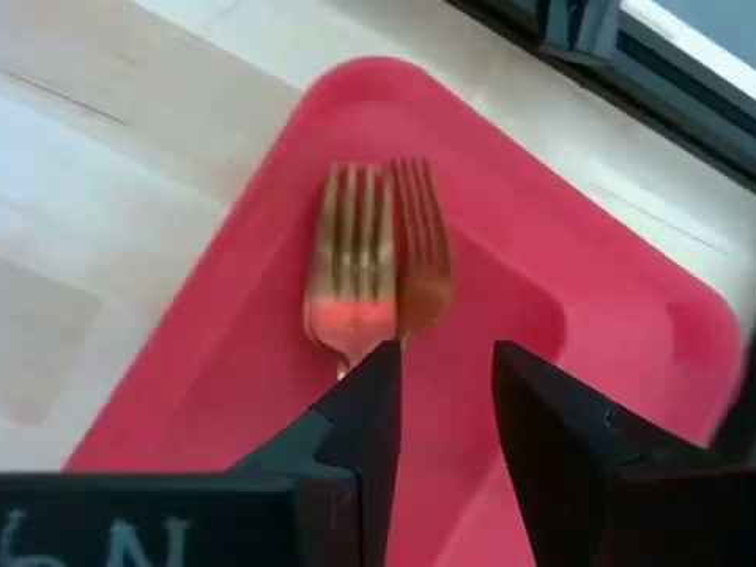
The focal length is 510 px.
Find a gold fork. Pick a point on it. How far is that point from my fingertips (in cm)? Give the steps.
Where the fingertips would meet: pixel (459, 368), depth ≈ 10.9 cm
Gold fork: pixel (352, 309), depth ≈ 15.5 cm
Forward = object depth - fingertip depth = 15.5 - 10.9 = 4.6 cm
Right of the fingertips ≈ -2.8 cm
Down from the fingertips ≈ -1.0 cm
Distance = sqrt(forward^2 + right^2 + down^2) = sqrt(4.6^2 + (-2.8)^2 + (-1.0)^2) = 5.5 cm
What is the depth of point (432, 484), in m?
0.19
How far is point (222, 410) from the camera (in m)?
0.17
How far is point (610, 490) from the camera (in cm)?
6.1
